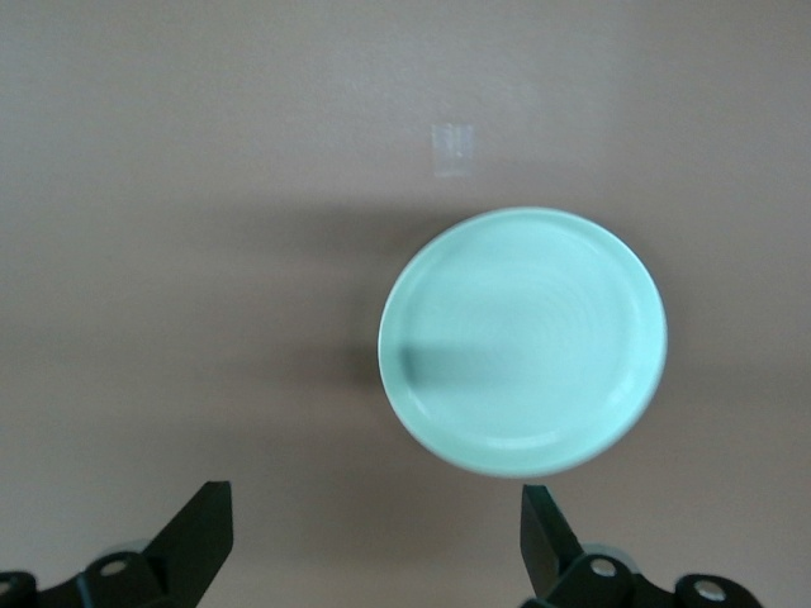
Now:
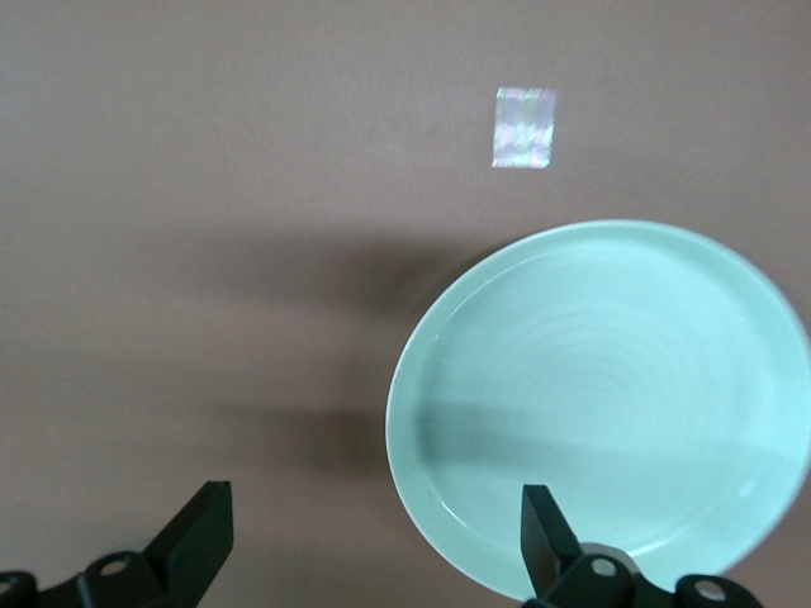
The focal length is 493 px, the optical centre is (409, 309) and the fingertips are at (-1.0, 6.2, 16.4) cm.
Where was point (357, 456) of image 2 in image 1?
[358, 376]
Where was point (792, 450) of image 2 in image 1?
[654, 349]
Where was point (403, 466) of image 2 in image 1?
[394, 388]
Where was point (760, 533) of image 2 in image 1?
[636, 407]
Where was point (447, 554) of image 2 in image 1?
[430, 446]
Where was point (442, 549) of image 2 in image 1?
[426, 442]
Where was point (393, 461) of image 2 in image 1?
[386, 383]
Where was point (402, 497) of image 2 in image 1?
[394, 409]
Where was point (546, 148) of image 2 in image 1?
[470, 162]
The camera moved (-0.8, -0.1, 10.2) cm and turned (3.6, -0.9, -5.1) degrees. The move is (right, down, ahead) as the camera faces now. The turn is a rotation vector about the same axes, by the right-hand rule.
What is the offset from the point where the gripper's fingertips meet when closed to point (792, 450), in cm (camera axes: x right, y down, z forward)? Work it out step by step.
Same point in image 1: (654, 349)
Lens distortion: small
Corrected for the turn = (654, 349) rotated by (-3.6, 0.9, 5.1) degrees = (660, 403)
Disparity in x = 660 - 792 = -132 px
Pixels from centre = 660 - 409 = 251 px
Depth = (focal length · move right - pixels from centre · move ahead) / disparity = (493 · (-0.8) - 251 · 10.2) / (-132) = (-394.4 - 2560.2) / (-132) = -2954.6 / (-132) = 22.4 cm
Right of the camera ≈ 17.6 cm
Down from the camera ≈ 6.5 cm
Offset = (right, down, depth) - fingertips = (17.6, 6.5, 22.4) - (-1.0, 6.2, 16.4) = (18.6, 0.3, 6.0) cm
If I closed now, would that point be between the fingertips? no
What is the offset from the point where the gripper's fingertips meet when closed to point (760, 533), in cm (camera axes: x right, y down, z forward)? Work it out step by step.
Same point in image 1: (636, 407)
Lens distortion: small
Corrected for the turn = (636, 407) rotated by (-3.6, 0.9, 5.1) degrees = (638, 461)
Disparity in x = 638 - 760 = -122 px
Pixels from centre = 638 - 409 = 229 px
Depth = (focal length · move right - pixels from centre · move ahead) / disparity = (493 · (-0.8) - 229 · 10.2) / (-122) = (-394.4 - 2335.8) / (-122) = -2730.2 / (-122) = 22.4 cm
Right of the camera ≈ 16.2 cm
Down from the camera ≈ 10.3 cm
Offset = (right, down, depth) - fingertips = (16.2, 10.3, 22.4) - (-1.0, 6.2, 16.4) = (17.2, 4.1, 6.0) cm
If I closed now, would that point be between the fingertips? no
